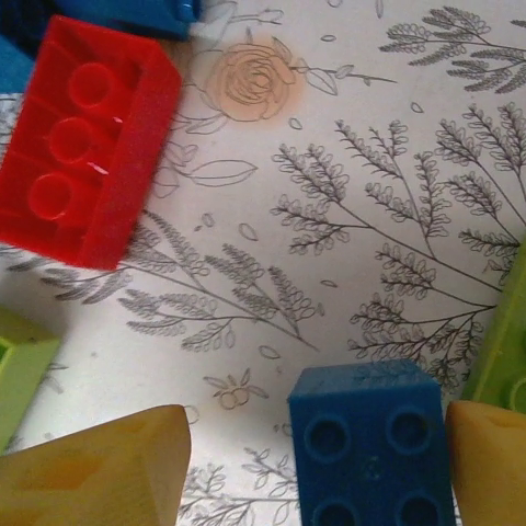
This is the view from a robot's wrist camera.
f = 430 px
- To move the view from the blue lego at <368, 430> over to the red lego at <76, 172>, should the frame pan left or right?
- left
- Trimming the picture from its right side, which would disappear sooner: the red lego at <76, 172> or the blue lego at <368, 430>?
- the blue lego
